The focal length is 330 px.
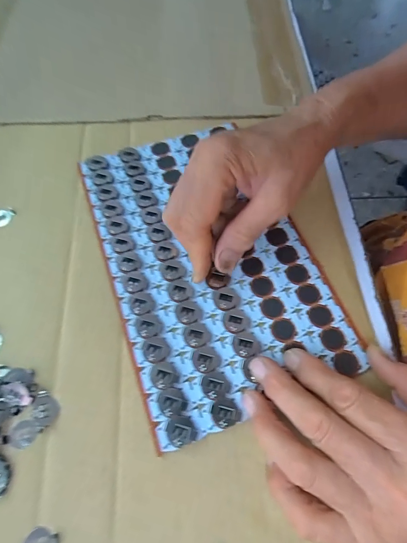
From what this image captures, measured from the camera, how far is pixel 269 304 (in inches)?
9.60

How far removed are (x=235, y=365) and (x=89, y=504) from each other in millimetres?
119

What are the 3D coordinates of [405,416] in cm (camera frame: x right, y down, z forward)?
(10.3, 7.4, 16.7)

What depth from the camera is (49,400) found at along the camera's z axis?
215 millimetres

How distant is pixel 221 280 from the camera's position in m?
0.250

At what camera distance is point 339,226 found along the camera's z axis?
280 millimetres

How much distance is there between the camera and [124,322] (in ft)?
0.773

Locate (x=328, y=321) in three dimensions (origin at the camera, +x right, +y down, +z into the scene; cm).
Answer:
(9.1, 3.6, 23.8)

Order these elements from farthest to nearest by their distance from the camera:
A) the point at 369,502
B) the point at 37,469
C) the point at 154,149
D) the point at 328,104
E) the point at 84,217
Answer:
the point at 154,149 → the point at 84,217 → the point at 328,104 → the point at 37,469 → the point at 369,502

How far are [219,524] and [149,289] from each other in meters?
0.152

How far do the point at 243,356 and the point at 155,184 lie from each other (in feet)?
0.547

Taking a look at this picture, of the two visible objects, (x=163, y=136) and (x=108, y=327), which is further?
(x=163, y=136)

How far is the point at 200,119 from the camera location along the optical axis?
13.00 inches

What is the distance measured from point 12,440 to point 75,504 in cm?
5.6

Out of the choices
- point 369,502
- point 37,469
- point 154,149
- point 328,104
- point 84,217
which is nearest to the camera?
point 369,502

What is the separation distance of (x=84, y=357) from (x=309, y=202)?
217 millimetres

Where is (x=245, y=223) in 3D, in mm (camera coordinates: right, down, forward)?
(28, -31, 217)

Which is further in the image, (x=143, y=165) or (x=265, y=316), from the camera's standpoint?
(x=143, y=165)

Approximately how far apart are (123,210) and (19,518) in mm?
215

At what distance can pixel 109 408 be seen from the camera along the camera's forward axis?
0.214 m

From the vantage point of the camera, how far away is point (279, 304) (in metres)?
0.244

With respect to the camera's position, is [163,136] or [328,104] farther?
[163,136]

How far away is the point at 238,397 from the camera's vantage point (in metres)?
0.215
